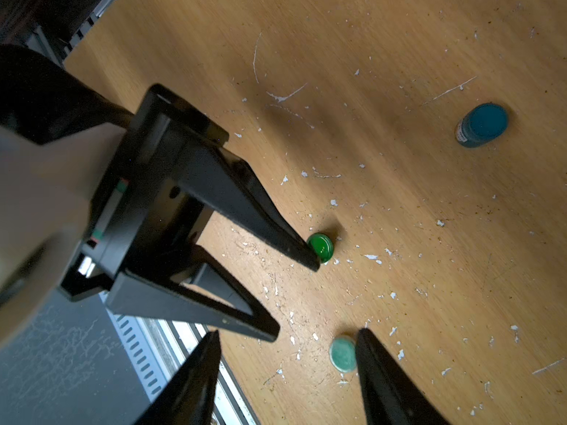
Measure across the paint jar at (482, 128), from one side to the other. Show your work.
Physical size ≈ 3.2 cm
Edges: (472, 109), (489, 140)
Size in the image = √((489 − 472)² + (140 − 109)²) = 35 px
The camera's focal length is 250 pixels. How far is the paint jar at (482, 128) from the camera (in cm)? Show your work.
Distance from the camera = focal length × physical size ÷ size in the image = 250 × 3.2 ÷ 35 = 22.9 cm
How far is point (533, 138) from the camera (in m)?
0.25
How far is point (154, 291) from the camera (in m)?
0.11
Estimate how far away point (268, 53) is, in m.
0.33
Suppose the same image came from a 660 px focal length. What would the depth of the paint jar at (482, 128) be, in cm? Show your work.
Distance from the camera = focal length × physical size ÷ size in the image = 660 × 3.2 ÷ 35 = 60.3 cm
